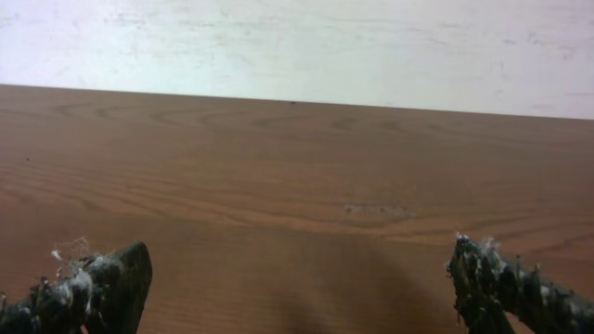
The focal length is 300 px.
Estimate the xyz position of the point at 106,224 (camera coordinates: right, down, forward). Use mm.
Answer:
(-207, 66, 329)

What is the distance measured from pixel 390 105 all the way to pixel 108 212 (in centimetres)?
51.3

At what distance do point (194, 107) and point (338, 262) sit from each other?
43.2 cm

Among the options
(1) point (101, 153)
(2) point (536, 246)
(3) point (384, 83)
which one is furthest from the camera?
(3) point (384, 83)

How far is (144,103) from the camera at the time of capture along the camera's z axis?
59.6 cm

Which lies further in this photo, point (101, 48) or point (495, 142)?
point (101, 48)

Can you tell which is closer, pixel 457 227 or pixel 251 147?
pixel 457 227

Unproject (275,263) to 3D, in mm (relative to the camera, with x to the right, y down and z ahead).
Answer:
(-18, 95, 292)

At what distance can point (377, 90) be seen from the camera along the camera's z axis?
59.1 cm

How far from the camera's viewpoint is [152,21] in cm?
57.0

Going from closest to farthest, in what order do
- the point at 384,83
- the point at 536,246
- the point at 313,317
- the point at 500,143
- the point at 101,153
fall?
the point at 313,317
the point at 536,246
the point at 101,153
the point at 500,143
the point at 384,83

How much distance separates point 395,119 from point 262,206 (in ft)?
1.085

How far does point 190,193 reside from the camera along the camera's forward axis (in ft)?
1.234

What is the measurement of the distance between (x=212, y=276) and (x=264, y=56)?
43.7 cm

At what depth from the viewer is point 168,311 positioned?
0.822ft

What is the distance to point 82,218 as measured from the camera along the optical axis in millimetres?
336

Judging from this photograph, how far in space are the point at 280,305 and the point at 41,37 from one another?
72.6cm

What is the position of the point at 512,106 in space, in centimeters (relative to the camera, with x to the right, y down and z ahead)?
(42.2, -11.5, 57.6)

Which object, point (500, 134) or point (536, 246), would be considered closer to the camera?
point (536, 246)

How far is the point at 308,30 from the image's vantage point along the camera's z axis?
54.6 cm

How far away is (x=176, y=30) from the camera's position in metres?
0.574

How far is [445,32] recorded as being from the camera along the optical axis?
522 millimetres

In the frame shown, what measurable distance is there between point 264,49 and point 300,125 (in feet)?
0.568
